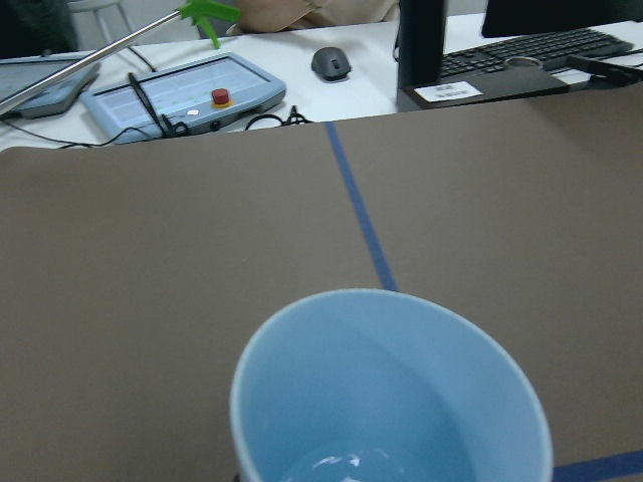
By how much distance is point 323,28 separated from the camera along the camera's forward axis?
3.663ft

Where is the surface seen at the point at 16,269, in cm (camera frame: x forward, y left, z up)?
(35.6, 23.5, -2.3)

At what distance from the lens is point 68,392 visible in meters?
0.27

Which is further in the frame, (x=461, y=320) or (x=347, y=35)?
(x=347, y=35)

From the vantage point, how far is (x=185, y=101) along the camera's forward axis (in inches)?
29.58

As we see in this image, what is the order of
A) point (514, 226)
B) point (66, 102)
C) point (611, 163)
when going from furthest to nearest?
point (66, 102)
point (611, 163)
point (514, 226)

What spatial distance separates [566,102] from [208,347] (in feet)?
1.60

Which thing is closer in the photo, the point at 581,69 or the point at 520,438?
the point at 520,438

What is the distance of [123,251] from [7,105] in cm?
55.2

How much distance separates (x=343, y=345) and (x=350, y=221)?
221mm

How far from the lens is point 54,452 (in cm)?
24.5

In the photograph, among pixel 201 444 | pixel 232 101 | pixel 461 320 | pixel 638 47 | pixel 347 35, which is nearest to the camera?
pixel 461 320

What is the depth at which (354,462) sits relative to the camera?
18.9cm

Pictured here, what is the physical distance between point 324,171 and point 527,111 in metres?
0.26

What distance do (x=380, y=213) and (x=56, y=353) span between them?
0.26m

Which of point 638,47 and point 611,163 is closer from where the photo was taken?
point 611,163

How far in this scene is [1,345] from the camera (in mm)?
300

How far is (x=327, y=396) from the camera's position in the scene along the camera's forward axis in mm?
179

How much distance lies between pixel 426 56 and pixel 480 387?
0.64 m

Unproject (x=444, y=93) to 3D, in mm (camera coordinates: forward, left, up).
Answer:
(643, -170, 202)

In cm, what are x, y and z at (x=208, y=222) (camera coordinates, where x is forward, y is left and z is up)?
(39.2, 9.6, 1.4)

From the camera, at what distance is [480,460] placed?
0.492 ft

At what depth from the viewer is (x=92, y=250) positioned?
1.215 feet
